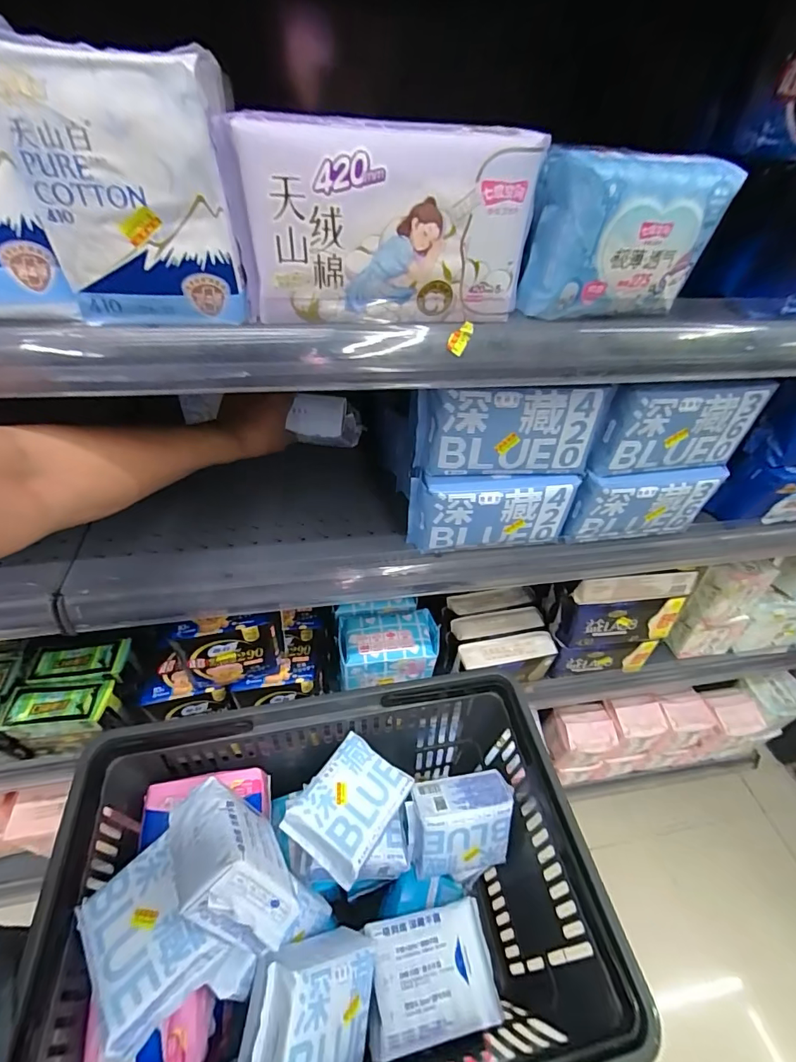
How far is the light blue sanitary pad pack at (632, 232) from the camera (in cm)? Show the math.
Edges: (535, 188), (741, 187)
Real span ~ 14.1 cm
Span in pixels = sqrt((741 - 535)**2 + (188 - 187)**2) = 206 px
Focal length ~ 450 px
Distance = focal length * real span / span in pixels = 450 * 14.1 / 206 = 30.8 cm
